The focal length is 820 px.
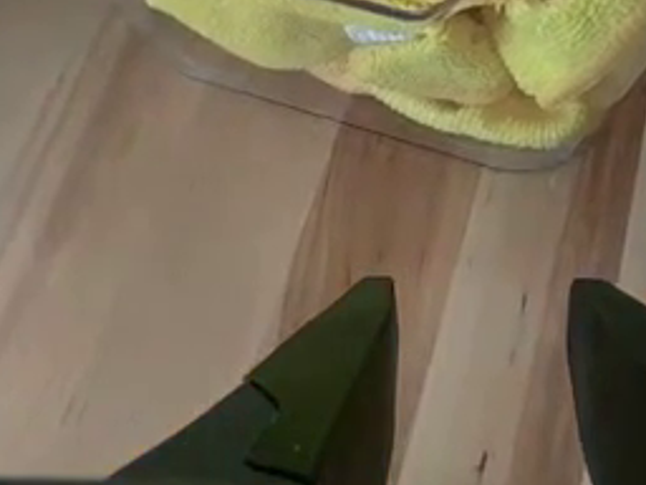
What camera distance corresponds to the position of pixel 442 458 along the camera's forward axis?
20.2 cm

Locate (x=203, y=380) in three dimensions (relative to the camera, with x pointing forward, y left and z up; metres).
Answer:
(0.214, 0.029, -0.034)

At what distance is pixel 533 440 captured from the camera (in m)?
0.20

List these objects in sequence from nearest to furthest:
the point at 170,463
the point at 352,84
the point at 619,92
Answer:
1. the point at 170,463
2. the point at 619,92
3. the point at 352,84

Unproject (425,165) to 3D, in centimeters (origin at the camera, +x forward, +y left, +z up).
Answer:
(23.0, -2.9, 2.2)

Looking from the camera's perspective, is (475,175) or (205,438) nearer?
(205,438)

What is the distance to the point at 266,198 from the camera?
231 mm

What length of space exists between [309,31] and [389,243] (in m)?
0.06

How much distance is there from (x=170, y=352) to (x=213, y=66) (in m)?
0.09

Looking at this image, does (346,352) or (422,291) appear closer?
(346,352)

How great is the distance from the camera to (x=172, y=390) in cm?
21.4

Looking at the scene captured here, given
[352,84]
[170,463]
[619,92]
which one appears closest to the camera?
[170,463]

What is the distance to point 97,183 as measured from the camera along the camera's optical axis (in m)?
0.24

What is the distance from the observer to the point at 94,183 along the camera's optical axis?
0.779 ft

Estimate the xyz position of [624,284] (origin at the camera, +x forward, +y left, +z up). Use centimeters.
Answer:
(21.2, -8.1, -1.1)

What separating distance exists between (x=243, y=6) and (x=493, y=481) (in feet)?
0.42

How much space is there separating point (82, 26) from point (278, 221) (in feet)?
0.30

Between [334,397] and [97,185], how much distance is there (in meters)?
0.18

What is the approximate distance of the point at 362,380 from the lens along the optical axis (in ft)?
0.25

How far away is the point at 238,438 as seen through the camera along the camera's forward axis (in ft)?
0.22

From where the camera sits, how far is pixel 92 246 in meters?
0.23

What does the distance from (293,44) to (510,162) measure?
6.9cm

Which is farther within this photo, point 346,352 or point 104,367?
point 104,367
